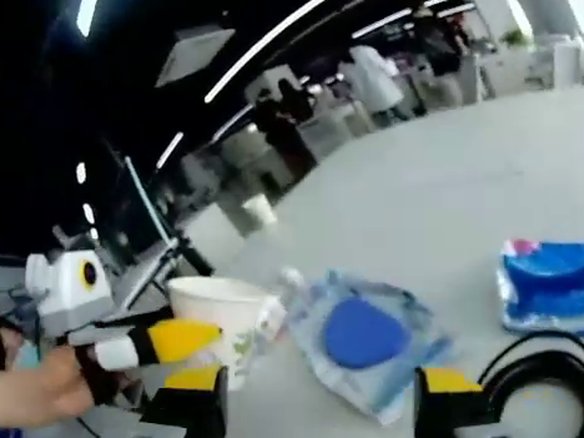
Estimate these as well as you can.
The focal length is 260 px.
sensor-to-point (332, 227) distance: 519 millimetres
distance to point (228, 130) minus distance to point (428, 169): 3989 millimetres
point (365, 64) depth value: 1829 millimetres
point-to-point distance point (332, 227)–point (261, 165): 4304 millimetres
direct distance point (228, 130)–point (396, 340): 4768 millimetres
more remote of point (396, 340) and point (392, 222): point (392, 222)
